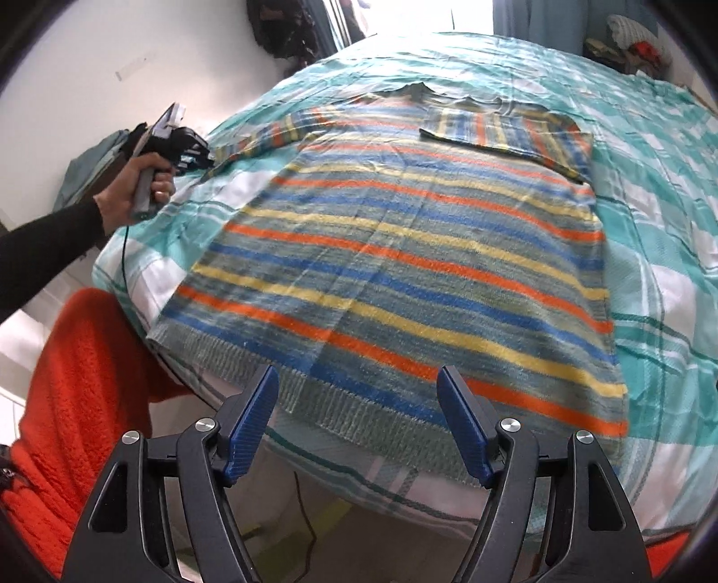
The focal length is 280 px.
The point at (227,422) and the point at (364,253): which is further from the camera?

The point at (364,253).

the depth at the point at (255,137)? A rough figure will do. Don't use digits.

Forty-two centimetres.

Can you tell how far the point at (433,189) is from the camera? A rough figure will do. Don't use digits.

Twenty-four centimetres.

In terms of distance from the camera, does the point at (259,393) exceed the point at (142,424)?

No.

